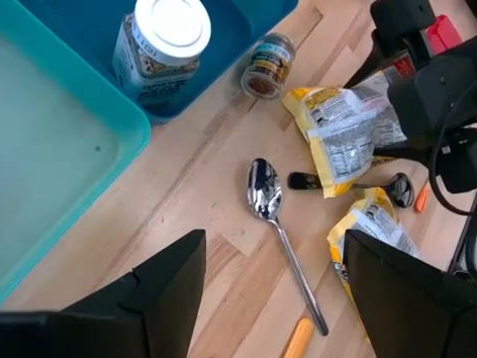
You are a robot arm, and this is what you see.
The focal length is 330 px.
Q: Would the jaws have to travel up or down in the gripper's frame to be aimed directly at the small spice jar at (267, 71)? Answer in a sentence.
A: For pointing at the small spice jar at (267, 71), the required vertical shift in gripper coordinates is up.
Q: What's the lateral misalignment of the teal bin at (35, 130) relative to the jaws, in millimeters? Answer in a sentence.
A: The lateral move that lines the hand up with the teal bin at (35, 130) is 171 mm to the left.
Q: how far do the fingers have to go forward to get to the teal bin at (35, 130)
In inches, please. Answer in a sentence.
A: The remaining forward travel before the fingers are even with the teal bin at (35, 130) is 5.8 in.
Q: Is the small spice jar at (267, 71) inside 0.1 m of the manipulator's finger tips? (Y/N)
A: N.
